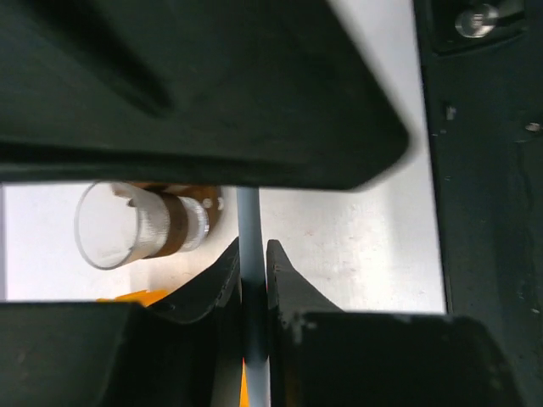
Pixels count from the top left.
**Give me the depth of point (22,252).
[A] 173 millimeters
[B] 571 millimeters
[C] 314 millimeters**
B

**What's the length of the vector from point (226,311) to point (22,252)?
[A] 292 millimeters
[B] 655 millimeters
[C] 981 millimeters
[D] 437 millimeters**
B

**What's the 3D distance point (14,225) to point (55,223)?
[A] 113 millimeters
[B] 56 millimeters**
A

